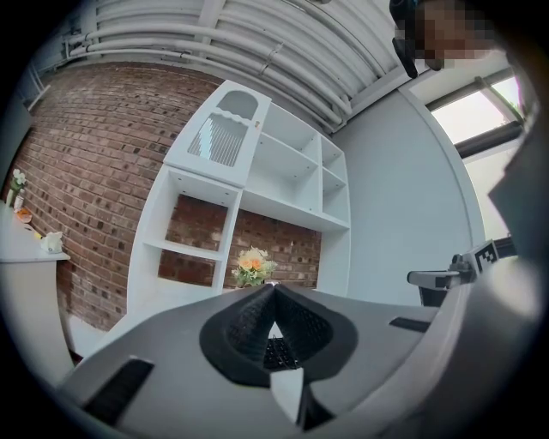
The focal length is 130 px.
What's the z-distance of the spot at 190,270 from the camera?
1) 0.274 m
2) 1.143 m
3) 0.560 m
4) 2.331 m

3

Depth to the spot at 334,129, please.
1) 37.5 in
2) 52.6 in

2

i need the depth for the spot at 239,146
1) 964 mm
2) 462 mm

2

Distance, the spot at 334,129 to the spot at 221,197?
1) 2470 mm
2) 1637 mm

2

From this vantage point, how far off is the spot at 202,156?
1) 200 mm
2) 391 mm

2

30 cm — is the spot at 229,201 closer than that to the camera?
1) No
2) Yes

1

